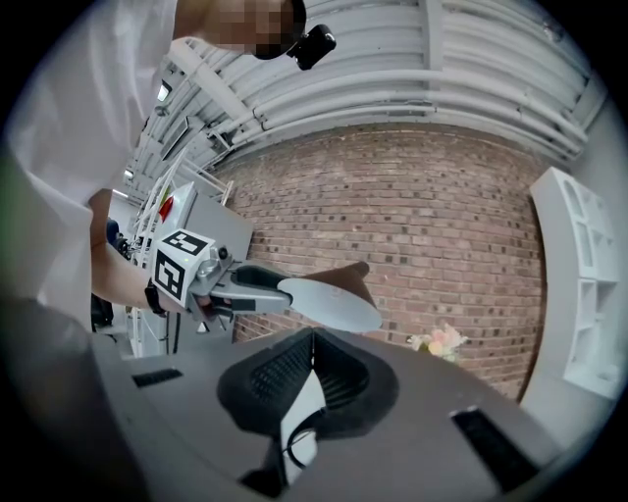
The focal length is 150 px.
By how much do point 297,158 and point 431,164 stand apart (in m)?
1.073

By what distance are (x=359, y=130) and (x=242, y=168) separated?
4.385ft

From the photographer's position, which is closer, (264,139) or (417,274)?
(417,274)

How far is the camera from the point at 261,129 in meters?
1.205

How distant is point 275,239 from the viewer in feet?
3.526

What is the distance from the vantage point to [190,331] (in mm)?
648

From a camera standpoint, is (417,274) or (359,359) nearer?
(359,359)

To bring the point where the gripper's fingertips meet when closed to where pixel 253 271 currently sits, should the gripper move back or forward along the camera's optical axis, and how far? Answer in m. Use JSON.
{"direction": "forward", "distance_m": 0.130}

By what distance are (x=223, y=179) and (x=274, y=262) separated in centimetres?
150.3

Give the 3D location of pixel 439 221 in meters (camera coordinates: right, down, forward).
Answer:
(0.712, -0.168, 0.694)

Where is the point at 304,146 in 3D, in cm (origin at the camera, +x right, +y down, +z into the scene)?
(-9.2, -98.0, 122.9)

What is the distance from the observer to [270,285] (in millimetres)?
244

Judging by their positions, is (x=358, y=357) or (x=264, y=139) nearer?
(x=358, y=357)

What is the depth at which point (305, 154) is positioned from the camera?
3.907 feet

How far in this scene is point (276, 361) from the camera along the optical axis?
6.5 centimetres

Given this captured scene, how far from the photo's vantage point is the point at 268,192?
1231mm

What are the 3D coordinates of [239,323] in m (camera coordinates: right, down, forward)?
(-0.580, 0.567, 1.019)

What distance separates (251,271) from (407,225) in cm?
84.7

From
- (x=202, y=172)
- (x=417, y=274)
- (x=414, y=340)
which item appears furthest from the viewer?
(x=202, y=172)

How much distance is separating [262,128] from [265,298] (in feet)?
5.577

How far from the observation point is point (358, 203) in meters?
0.903

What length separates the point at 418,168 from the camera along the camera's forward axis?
802mm

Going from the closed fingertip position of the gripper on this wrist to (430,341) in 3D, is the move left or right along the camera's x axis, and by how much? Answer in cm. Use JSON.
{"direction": "right", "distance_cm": 33.8}

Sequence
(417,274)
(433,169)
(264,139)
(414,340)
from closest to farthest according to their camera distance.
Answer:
(414,340) < (417,274) < (433,169) < (264,139)

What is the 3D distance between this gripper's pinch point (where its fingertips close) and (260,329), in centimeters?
105.3

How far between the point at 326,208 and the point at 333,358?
96.8 cm

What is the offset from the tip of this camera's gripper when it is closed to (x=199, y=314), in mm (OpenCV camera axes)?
(-141, 30, 49)
